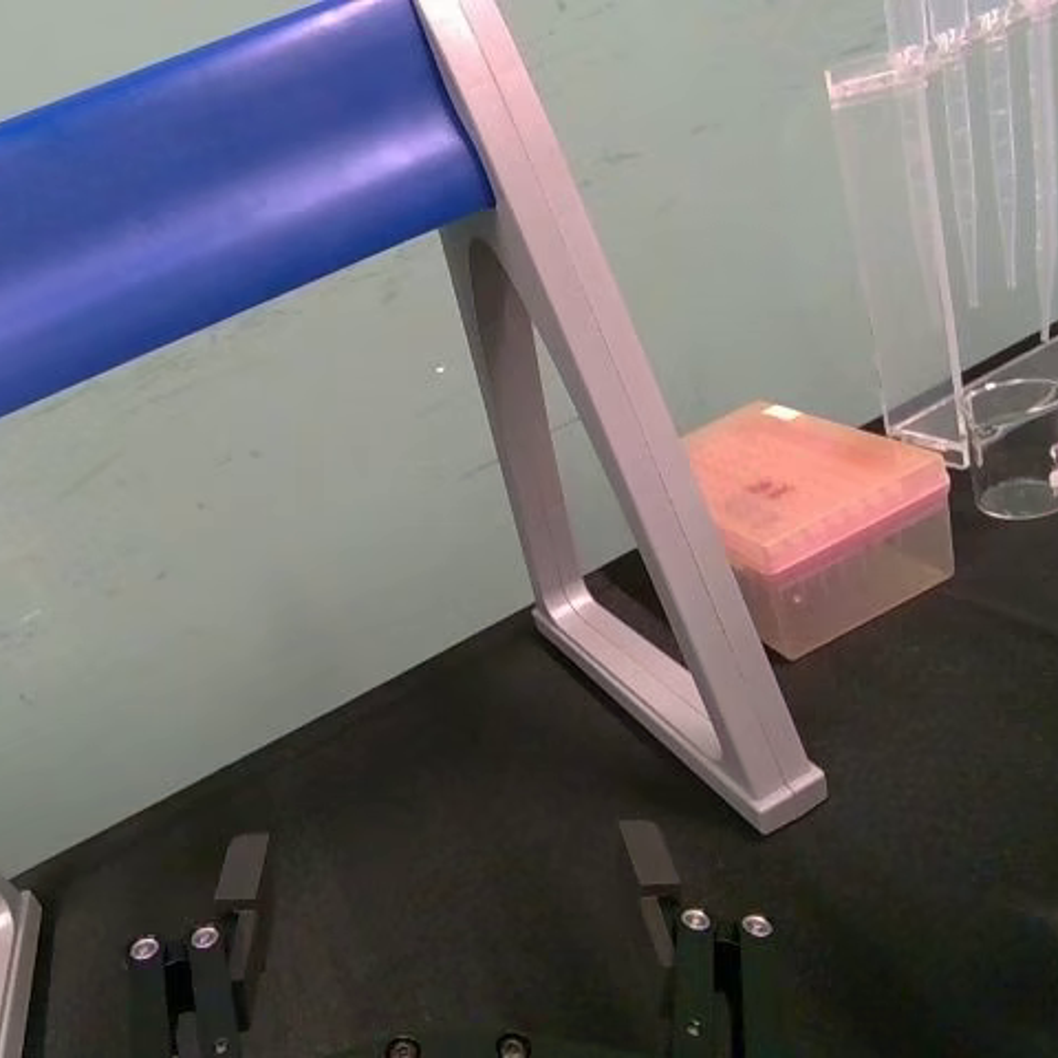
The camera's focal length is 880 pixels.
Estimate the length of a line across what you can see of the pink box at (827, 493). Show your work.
Real size ≈ 8.8 cm
Edge pixels: (791, 407), (880, 614)
Size in the image = √((880 − 791)² + (614 − 407)²) = 225 px
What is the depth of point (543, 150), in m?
0.227
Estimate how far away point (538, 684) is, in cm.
37.4
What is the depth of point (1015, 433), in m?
0.317
